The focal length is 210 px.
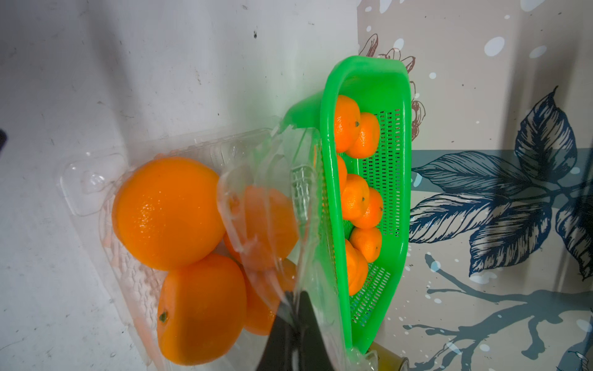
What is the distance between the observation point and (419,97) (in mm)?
401

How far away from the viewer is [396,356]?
42.9 cm

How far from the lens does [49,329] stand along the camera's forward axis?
135 millimetres

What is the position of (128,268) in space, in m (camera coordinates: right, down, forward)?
(-0.131, 0.063, 0.163)

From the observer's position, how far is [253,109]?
23.7 cm

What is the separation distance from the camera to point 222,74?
0.206 metres

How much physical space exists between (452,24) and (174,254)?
0.490 m

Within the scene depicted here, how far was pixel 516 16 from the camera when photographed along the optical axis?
0.298 m

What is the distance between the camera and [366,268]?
14.44 inches

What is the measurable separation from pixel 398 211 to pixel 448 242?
0.139 meters

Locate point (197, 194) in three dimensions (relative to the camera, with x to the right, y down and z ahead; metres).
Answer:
(-0.066, 0.007, 0.141)

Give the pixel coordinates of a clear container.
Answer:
(92, 180)

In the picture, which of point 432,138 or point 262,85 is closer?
point 262,85

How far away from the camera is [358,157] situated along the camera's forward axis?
0.355 metres

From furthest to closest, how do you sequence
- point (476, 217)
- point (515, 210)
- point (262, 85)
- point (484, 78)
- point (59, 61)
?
point (476, 217), point (515, 210), point (484, 78), point (262, 85), point (59, 61)

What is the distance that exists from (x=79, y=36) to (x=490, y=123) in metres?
0.517

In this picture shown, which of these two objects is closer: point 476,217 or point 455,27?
point 455,27

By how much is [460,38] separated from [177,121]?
44.3cm
